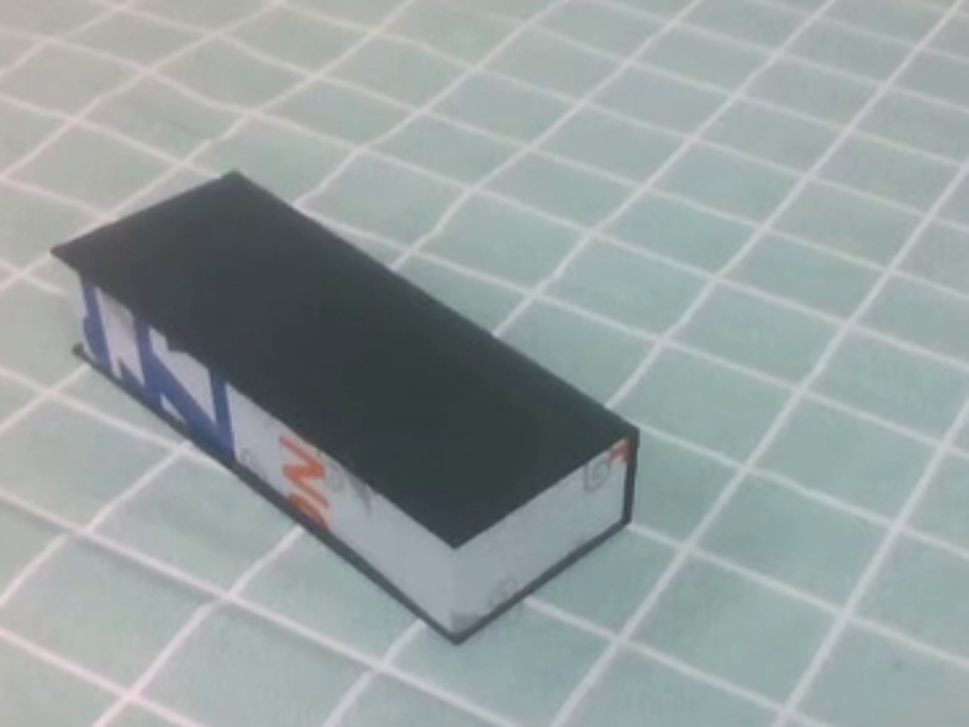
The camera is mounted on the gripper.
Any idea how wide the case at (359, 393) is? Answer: 7.3 cm
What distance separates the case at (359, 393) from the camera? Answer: 42.8 cm
